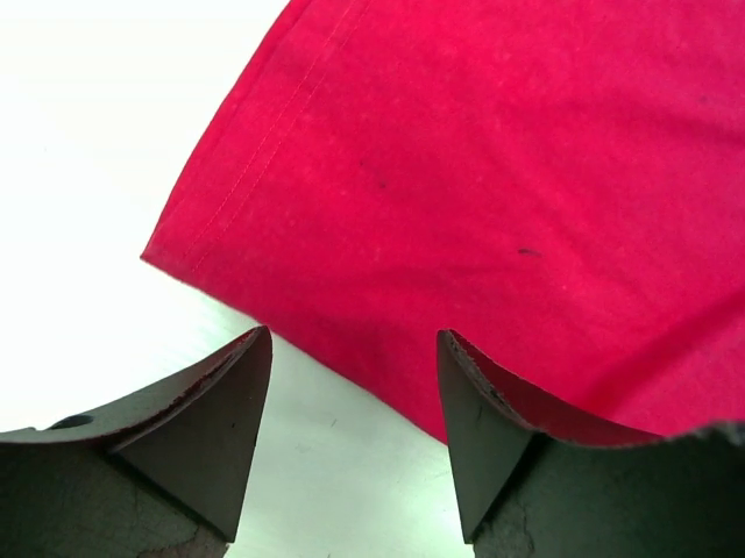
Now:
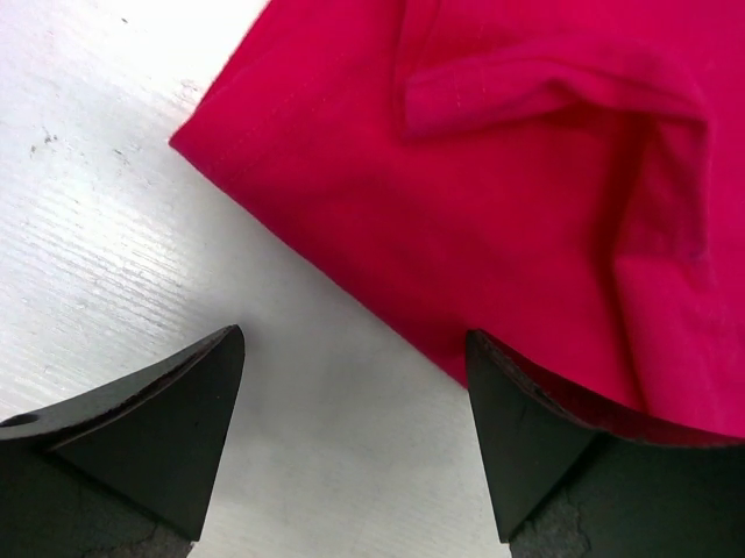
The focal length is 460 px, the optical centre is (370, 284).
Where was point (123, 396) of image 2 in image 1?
on the gripper
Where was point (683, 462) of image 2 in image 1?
on the gripper
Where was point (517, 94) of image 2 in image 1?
out of view
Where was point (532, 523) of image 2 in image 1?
on the gripper
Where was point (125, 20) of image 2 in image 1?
out of view
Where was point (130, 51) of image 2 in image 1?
out of view
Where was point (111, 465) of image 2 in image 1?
on the gripper
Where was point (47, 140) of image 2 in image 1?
out of view
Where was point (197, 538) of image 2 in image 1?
on the gripper
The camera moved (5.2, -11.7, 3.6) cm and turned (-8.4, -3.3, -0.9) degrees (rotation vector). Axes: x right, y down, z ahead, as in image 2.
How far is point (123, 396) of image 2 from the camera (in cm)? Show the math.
Match in image 1: it moves with the camera, so can't triangulate
Depth ≈ 8.7 cm
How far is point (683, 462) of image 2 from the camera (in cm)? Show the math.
Match in image 1: it moves with the camera, so can't triangulate
Depth ≈ 4.5 cm
